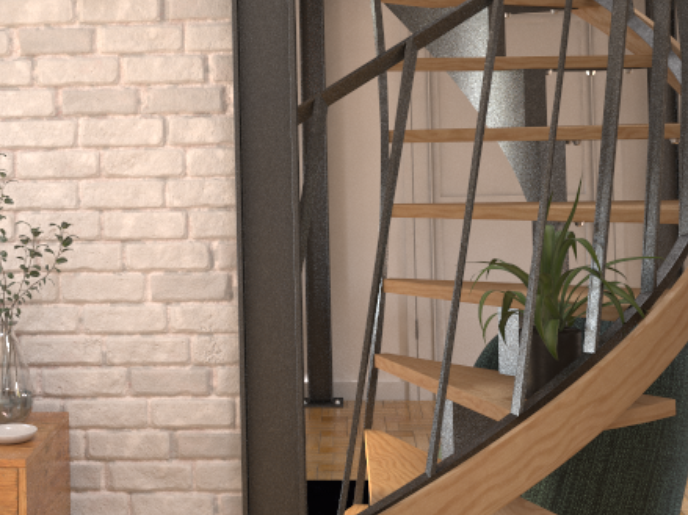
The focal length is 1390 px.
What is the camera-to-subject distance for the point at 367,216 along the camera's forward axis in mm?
7918

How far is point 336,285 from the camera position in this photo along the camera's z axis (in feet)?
26.1

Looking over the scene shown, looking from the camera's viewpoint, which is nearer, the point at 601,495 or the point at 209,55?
the point at 209,55

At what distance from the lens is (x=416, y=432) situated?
284 inches

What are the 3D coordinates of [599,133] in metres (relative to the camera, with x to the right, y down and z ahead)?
(0.78, -0.38, 4.31)

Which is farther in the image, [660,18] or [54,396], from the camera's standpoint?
[660,18]

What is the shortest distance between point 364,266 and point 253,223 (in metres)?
4.82

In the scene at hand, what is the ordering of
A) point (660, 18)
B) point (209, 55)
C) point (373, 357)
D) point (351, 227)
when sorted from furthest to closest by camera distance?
1. point (351, 227)
2. point (373, 357)
3. point (660, 18)
4. point (209, 55)

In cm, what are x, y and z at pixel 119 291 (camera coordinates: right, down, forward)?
(-51, 8, 319)

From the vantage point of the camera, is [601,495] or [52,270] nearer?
[52,270]

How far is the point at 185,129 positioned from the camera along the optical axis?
3148mm

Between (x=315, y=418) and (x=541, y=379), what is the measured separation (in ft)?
13.1

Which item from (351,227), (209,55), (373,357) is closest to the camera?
(209,55)

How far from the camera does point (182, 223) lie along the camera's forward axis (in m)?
3.17

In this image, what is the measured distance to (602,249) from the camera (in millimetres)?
3535

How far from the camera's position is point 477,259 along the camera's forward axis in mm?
7931

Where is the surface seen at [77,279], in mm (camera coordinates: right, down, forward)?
(-611, 52, 3186)

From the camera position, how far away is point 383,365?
4.30m

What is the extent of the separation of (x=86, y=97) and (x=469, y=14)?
0.94 metres

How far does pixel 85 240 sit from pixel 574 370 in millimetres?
1233

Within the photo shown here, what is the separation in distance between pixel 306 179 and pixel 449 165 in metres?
4.61

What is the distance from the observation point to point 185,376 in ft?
10.5

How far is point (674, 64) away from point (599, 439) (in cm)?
122
